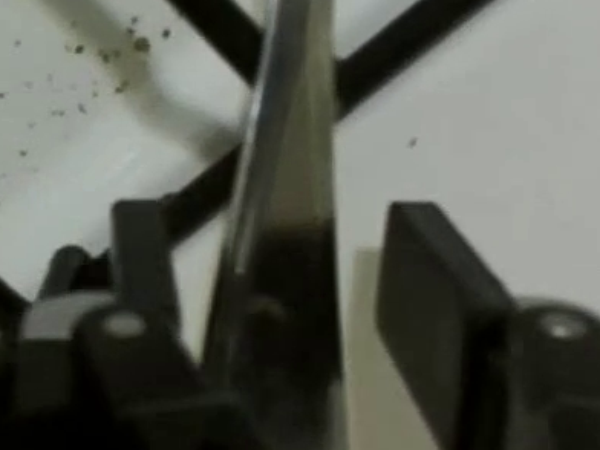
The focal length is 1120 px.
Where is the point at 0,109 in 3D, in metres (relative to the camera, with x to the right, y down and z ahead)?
(-0.057, -0.022, 0.210)

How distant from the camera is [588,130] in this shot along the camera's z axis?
202 mm

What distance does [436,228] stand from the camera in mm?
164

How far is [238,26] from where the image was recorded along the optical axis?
159 mm

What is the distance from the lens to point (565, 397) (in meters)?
0.117

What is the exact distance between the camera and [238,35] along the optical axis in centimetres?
15.9

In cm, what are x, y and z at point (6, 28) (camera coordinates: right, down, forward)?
(-5.4, -3.7, 20.3)

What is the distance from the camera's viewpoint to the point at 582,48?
19.6cm

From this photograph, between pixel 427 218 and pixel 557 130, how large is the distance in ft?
0.148

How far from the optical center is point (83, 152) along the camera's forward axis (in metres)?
0.214

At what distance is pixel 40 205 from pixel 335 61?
0.065 m

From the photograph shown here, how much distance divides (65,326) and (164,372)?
0.026 metres

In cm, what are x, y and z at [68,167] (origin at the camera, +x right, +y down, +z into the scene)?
(-4.5, -1.1, 21.5)

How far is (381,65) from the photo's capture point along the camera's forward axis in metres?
0.196

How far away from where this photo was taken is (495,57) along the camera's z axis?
0.646ft
